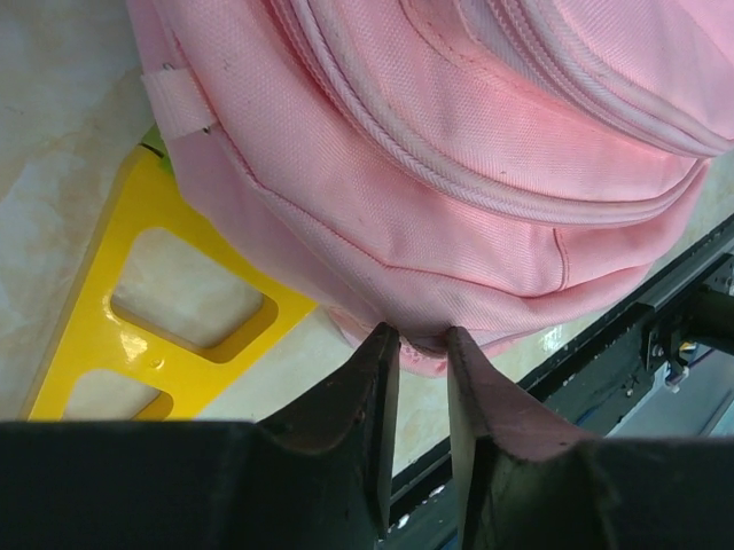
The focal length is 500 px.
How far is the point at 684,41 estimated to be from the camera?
13.1 cm

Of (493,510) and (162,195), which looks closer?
(493,510)

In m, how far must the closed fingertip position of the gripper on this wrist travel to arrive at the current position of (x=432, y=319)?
0.009

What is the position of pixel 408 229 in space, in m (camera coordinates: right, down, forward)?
(0.012, -0.012, 0.134)

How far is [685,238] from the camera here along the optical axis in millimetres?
482

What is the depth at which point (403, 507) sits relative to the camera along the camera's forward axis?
0.34 metres

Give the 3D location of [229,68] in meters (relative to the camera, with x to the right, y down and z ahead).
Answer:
(-0.030, -0.046, 0.114)

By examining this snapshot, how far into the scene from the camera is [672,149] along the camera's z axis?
149 mm

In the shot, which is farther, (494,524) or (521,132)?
(521,132)

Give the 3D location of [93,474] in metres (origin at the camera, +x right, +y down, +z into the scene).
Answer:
(-0.018, 0.013, 0.034)

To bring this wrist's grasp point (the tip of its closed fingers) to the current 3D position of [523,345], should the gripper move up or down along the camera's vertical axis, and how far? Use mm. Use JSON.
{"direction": "down", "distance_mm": 34}

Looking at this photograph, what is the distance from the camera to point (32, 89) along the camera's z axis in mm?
165

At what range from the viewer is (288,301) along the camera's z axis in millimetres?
225

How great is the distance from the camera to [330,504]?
2.27 inches

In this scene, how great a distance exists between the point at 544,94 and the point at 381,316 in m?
0.08

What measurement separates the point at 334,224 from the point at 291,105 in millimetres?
30

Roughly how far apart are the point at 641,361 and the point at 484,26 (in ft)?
1.61

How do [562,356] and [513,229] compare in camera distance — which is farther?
[562,356]

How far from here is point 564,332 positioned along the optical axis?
0.40m

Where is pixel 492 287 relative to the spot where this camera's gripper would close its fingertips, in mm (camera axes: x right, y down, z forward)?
(22, -16, 0)

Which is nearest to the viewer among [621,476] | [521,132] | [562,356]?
[621,476]

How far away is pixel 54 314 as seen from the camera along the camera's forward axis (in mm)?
188

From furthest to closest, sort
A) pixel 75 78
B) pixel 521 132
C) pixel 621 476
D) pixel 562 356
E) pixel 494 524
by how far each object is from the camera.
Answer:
pixel 562 356 → pixel 75 78 → pixel 521 132 → pixel 494 524 → pixel 621 476

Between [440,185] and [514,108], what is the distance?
0.03 meters

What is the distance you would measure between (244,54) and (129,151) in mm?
92

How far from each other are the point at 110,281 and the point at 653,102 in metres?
0.18

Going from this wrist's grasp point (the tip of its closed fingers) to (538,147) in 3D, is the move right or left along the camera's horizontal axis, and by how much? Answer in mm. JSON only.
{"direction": "right", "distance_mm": 30}
